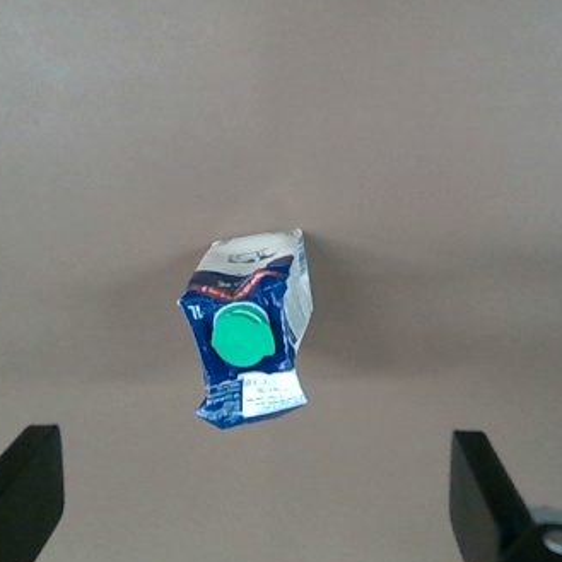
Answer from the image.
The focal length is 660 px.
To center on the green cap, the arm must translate left.
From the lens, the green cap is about thirty-five centimetres away.
